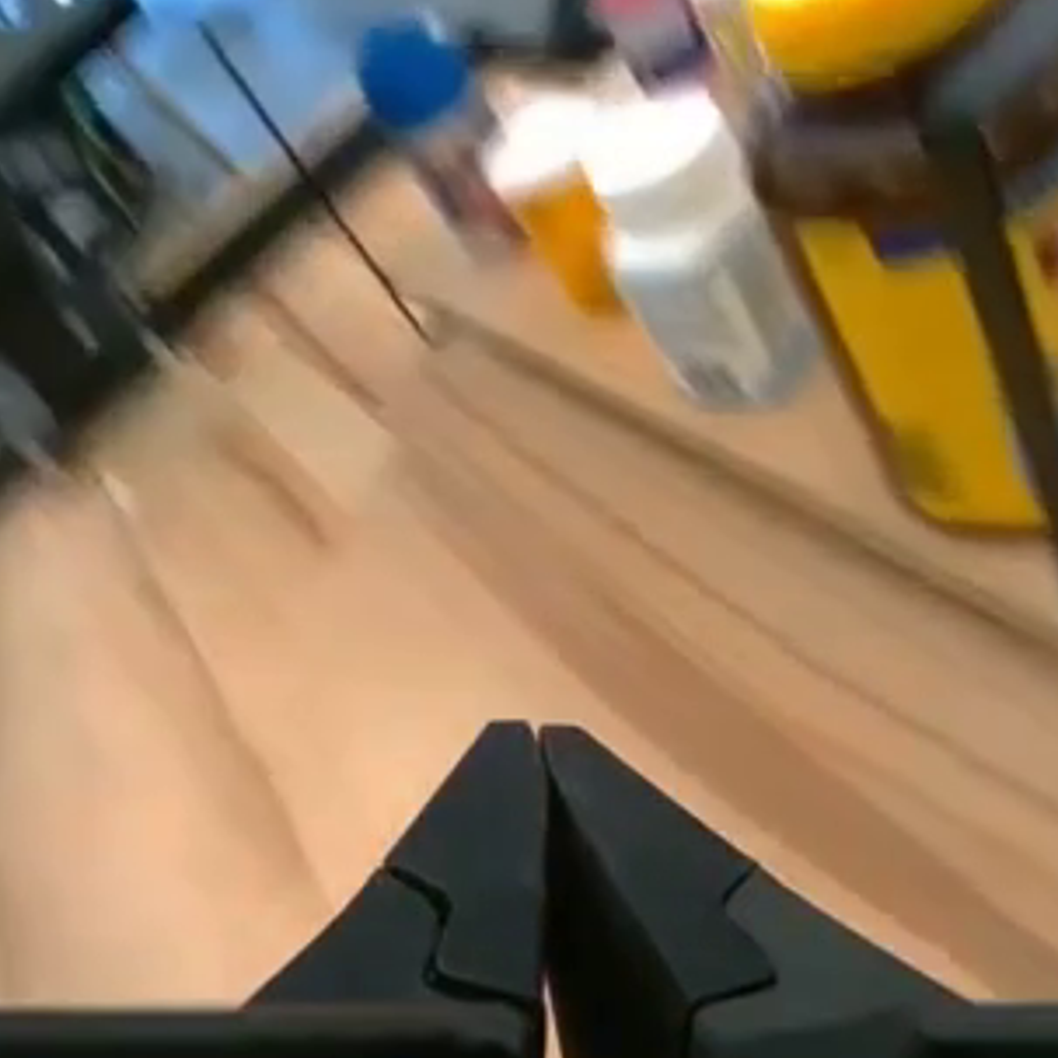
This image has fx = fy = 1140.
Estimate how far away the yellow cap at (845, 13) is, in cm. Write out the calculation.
Real size ≈ 3.8 cm
Opposite edges: (748, 13), (975, 13)
Size in pixels = 975 - 748 = 227 px
Distance from the camera = focal length * real size / size in pixels = 1140 * 3.8 / 227 = 19.1 cm
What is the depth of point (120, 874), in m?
0.45
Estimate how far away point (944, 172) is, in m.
0.16
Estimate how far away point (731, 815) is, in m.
0.32
